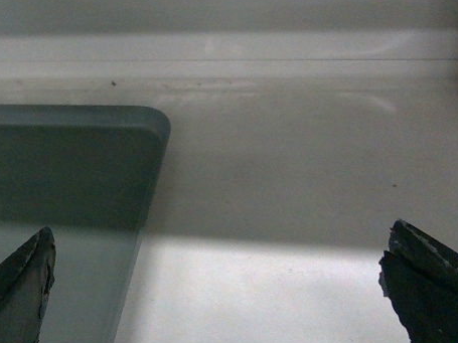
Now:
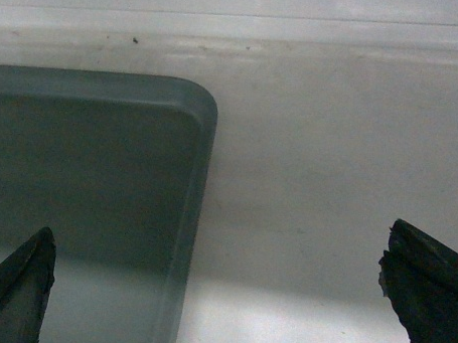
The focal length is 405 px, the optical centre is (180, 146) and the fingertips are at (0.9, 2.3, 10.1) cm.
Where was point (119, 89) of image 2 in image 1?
[99, 117]
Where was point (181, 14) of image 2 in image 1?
[149, 62]
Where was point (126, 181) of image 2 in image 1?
[100, 178]
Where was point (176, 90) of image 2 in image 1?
[141, 115]
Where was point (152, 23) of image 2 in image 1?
[127, 70]
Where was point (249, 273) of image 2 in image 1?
[190, 228]
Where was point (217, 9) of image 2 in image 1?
[177, 57]
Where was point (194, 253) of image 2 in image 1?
[148, 218]
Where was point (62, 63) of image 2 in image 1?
[56, 102]
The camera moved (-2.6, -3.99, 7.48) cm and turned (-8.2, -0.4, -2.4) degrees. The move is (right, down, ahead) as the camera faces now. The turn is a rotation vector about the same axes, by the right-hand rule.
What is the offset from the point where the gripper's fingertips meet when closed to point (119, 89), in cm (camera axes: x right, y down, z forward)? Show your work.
Same point in image 1: (99, 117)
Lens distortion: small
With the camera's turn undone = (99, 117) rotated by (8.2, 0.4, 2.4) degrees = (103, 54)
Shift in y = 54 - 89 = -35 px
Pixels from centre = 54 - 146 = -92 px
Depth = (focal length * move down - pixels from centre * move ahead) / shift = (405 * (-3.99) - (-92) * 7.48) / (-35) = (-1615.95 - (-688.16)) / (-35) = -927.79 / (-35) = 26.5 cm
Right of the camera = (x - centre x) * depth / focal length = (119 - 180) * 26.5 / 405 = -4.0 cm
Down from the camera = (y - centre y) * depth / focal length = (89 - 146) * 26.5 / 405 = -3.7 cm
Offset = (right, down, depth) - fingertips = (-4.0, -3.7, 26.5) - (0.9, 2.3, 10.1) = (-4.9, -6.0, 16.4) cm
Between the fingers? no
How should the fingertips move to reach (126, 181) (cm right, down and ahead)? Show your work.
Same point in image 1: (100, 178)
Lens distortion: small
With the camera's turn undone = (100, 178) rotated by (8.2, 0.4, 2.4) degrees = (103, 117)
Shift in y = 117 - 181 = -64 px
Pixels from centre = 117 - 146 = -29 px
Depth = (focal length * move down - pixels from centre * move ahead) / shift = (405 * (-3.99) - (-29) * 7.48) / (-64) = (-1615.95 - (-216.92)) / (-64) = -1399.03 / (-64) = 21.9 cm
Right of the camera = (x - centre x) * depth / focal length = (126 - 180) * 21.9 / 405 = -2.9 cm
Down from the camera = (y - centre y) * depth / focal length = (181 - 146) * 21.9 / 405 = 1.9 cm
Offset = (right, down, depth) - fingertips = (-2.9, 1.9, 21.9) - (0.9, 2.3, 10.1) = (-3.8, -0.4, 11.8) cm
Between the fingers? no
